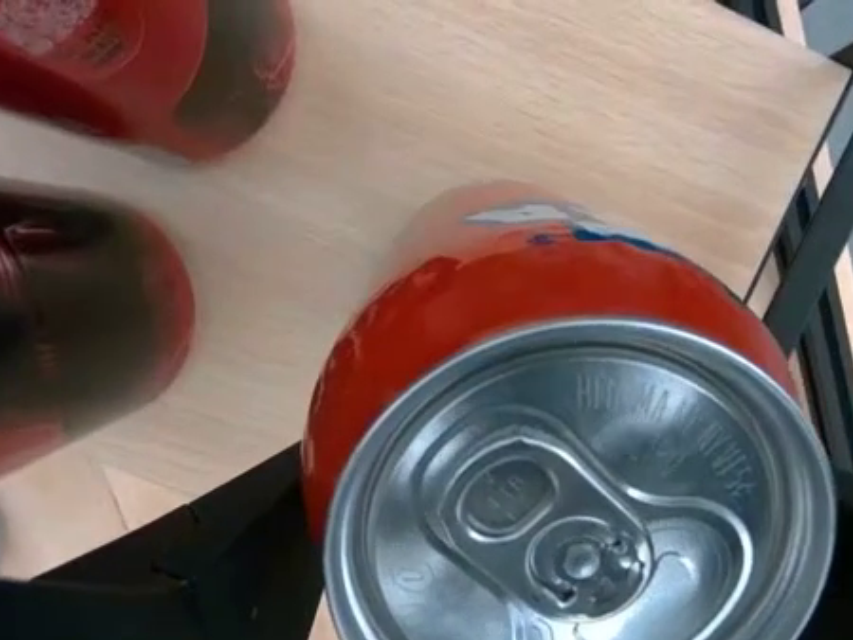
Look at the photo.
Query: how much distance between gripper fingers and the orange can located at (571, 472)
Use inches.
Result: 1.5
